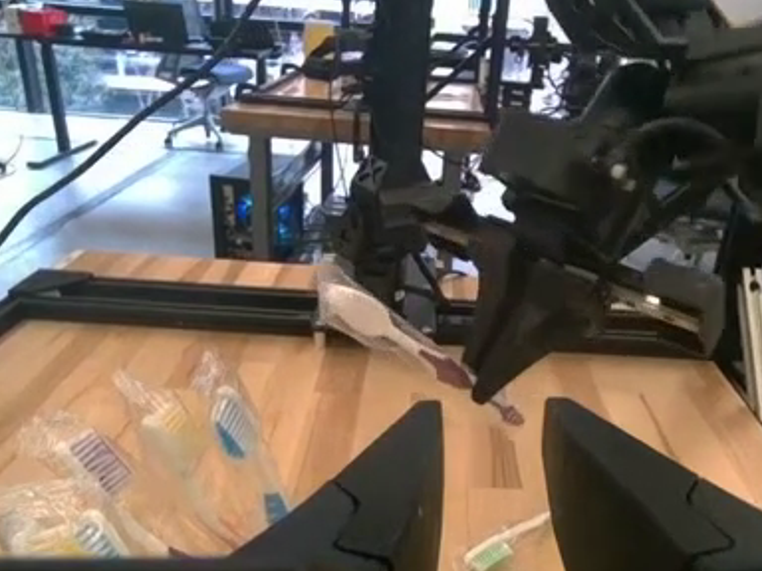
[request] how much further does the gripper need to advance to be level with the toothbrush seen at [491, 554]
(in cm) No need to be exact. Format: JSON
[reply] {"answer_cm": 25}
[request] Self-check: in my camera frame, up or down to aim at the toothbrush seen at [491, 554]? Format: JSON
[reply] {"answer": "down"}
